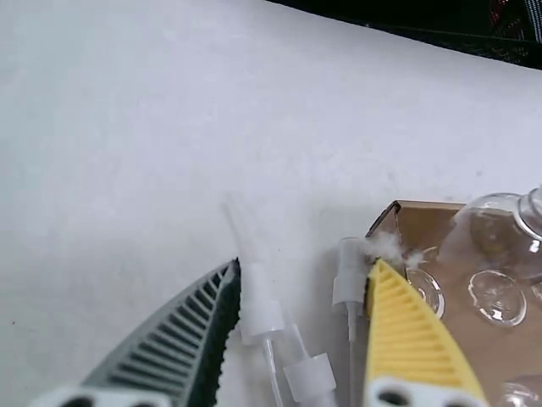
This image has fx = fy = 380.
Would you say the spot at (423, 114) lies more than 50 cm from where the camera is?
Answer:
no
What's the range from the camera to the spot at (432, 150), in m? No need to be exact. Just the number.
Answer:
0.29
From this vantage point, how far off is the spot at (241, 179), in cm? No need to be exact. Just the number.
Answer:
25
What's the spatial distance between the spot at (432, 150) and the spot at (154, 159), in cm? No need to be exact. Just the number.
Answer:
20
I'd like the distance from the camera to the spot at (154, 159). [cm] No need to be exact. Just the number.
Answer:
25
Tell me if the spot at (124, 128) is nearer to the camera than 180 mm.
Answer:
no
